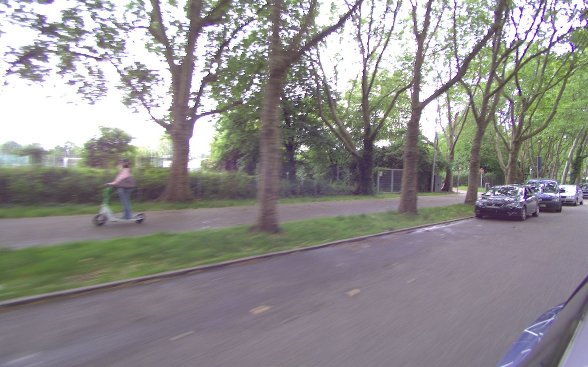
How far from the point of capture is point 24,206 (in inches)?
413

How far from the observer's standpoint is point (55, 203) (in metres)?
11.4

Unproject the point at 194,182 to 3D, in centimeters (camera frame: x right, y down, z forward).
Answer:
(-529, 12, 1693)

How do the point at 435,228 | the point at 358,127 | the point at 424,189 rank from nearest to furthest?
the point at 435,228 → the point at 424,189 → the point at 358,127

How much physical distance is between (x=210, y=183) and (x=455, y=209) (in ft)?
42.7

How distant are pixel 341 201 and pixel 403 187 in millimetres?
4826

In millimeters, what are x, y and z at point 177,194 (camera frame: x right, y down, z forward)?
(-4916, 586, 13298)

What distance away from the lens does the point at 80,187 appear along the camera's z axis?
12.9 m

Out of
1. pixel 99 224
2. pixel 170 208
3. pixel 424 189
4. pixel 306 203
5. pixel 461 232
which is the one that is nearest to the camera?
pixel 99 224

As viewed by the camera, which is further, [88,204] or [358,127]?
[358,127]

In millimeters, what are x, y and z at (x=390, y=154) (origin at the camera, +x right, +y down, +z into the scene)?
(9738, -2379, 29431)

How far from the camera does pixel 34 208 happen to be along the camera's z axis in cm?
1007

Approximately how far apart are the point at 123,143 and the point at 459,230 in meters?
21.7

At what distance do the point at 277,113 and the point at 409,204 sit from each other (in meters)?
7.64

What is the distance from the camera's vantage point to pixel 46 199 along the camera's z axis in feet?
39.9

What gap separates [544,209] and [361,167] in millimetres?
10936

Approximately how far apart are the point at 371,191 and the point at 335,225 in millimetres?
13713

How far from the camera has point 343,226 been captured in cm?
939

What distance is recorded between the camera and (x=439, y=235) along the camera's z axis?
28.1 feet

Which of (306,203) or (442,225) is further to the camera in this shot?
(306,203)

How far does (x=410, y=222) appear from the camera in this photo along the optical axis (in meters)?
10.6

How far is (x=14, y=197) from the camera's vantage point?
442 inches

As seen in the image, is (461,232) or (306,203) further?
(306,203)
